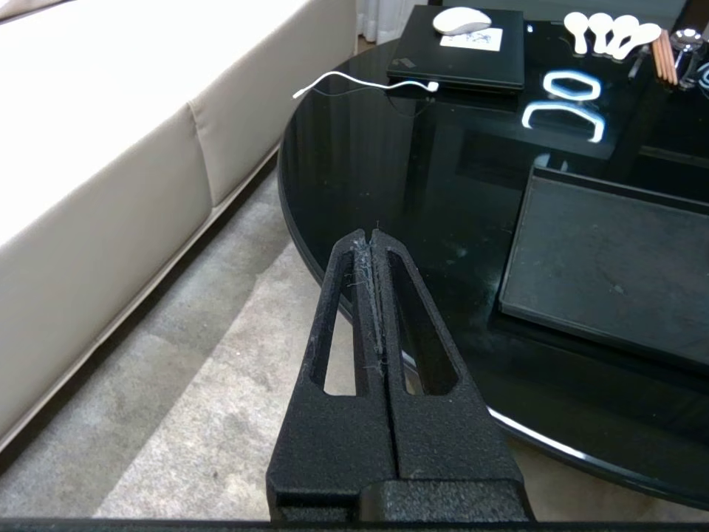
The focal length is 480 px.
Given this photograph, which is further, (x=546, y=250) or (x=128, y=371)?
(x=128, y=371)

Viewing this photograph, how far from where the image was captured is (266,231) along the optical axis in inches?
48.69

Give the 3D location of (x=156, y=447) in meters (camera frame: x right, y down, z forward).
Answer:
(-0.356, 0.327, 0.834)

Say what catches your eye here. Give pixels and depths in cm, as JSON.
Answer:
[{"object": "round black table", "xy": [371, 171], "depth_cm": 65.9}, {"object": "grey rug", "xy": [201, 384], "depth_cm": 92.7}, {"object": "cream sofa", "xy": [38, 185], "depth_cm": 67.4}]

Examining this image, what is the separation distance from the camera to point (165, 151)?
2.830ft

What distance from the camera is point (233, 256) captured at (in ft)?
3.864

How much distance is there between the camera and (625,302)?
0.495 meters

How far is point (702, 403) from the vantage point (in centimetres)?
42.4

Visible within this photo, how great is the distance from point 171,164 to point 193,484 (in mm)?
578

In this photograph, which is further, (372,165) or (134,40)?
(134,40)

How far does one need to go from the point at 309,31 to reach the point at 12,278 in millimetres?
996

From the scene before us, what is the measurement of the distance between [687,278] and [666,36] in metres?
0.678

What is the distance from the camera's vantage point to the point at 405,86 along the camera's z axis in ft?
2.747

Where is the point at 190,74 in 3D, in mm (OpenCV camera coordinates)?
(-323, -377, 931)

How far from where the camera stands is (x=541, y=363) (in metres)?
0.448

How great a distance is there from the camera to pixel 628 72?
891 millimetres

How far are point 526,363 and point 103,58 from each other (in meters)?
1.006

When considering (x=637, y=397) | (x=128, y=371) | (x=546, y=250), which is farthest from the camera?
(x=128, y=371)
